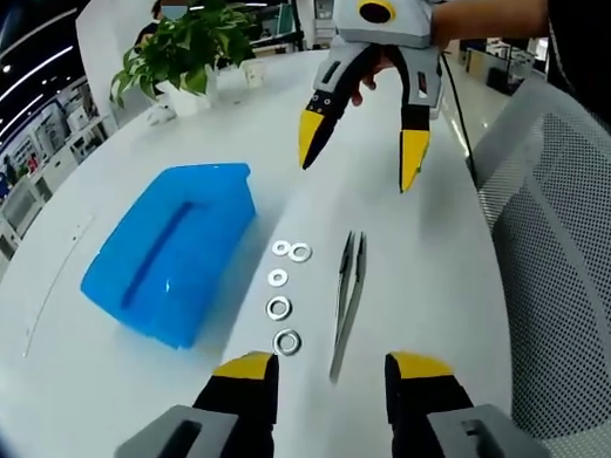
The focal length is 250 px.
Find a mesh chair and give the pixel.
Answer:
(584, 266)

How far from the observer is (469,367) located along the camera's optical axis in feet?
0.389

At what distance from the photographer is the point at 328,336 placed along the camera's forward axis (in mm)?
154

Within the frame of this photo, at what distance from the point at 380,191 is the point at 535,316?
0.671 ft

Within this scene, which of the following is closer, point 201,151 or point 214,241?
point 214,241

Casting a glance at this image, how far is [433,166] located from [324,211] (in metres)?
0.154

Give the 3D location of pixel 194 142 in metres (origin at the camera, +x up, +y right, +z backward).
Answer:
(0.169, -0.218, -0.426)

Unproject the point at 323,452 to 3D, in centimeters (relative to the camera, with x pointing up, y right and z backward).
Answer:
(-13.1, 0.6, -10.1)

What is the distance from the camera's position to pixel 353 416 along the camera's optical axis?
0.377ft

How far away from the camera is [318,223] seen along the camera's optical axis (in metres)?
0.228

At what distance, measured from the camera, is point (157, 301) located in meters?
0.188

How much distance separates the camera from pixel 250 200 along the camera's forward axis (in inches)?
9.27

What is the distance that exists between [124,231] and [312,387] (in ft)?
0.723

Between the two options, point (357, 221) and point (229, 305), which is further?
point (357, 221)

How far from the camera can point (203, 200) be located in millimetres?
266

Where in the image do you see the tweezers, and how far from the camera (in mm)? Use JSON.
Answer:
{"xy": [347, 285], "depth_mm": 180}

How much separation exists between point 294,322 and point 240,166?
0.143 metres

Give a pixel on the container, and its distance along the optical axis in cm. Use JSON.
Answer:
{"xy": [168, 250], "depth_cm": 23.0}

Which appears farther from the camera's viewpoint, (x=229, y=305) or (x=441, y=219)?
(x=441, y=219)

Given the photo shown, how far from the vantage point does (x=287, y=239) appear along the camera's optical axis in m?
0.220
